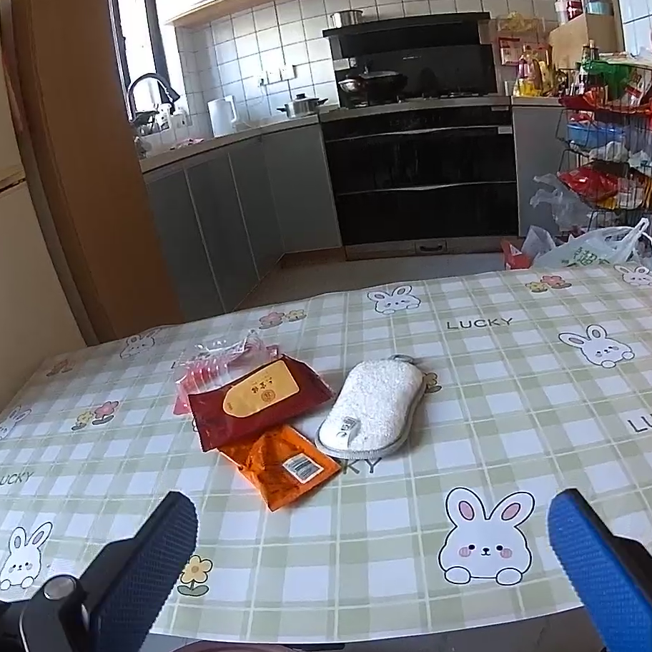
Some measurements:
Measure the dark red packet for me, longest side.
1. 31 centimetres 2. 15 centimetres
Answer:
2
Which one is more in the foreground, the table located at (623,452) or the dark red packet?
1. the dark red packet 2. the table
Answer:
2
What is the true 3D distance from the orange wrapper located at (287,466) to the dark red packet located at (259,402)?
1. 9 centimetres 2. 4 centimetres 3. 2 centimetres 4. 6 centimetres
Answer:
1
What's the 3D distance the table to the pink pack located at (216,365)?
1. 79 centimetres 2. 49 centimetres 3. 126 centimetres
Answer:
2
